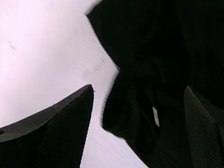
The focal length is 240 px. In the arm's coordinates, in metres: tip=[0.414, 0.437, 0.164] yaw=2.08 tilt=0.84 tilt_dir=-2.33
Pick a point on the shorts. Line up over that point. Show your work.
Shorts: at (215, 38)
Spot straight below the gripper: (174, 70)
Gap right in the picture ≈ 0.040 m
Gap up in the picture ≈ 0.034 m
Picture right, in the arm's axes = (cos(yaw), sin(yaw)) = (cos(2.08), sin(2.08)) = (-0.487, 0.873)
Picture up, in the arm's axes = (-sin(yaw), cos(yaw)) = (-0.873, -0.487)
Move = gap right × picture right + gap up × picture up = 0.040 × (-0.487, 0.873) + 0.034 × (-0.873, -0.487) = (-0.049, 0.018) m
Target = tip + move = (0.414, 0.437) + (-0.049, 0.018) = (0.365, 0.455) m
Length of the move = √((-0.049)² + 0.018²) = 0.052 m
Already lined up (within 0.02 m)? 0.052 ≥ 0.02, so no
